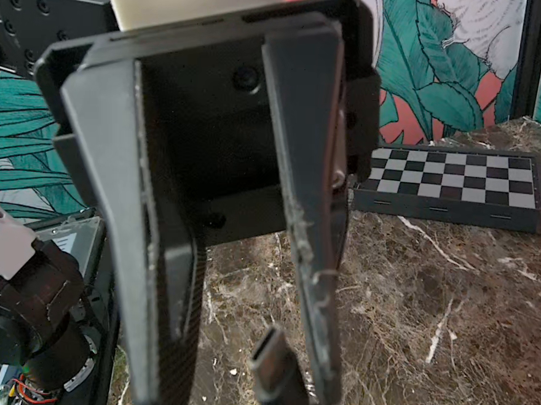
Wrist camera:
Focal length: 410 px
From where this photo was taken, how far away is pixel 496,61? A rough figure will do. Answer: Its depth is about 70 cm.
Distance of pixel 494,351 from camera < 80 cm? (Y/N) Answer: Y
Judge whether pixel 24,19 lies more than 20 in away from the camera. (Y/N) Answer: N
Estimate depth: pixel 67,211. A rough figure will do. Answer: Maybe 72 cm.
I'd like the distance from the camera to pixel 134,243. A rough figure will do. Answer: That's 8 cm.
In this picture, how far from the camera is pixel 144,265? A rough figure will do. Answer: It's 8 cm away.
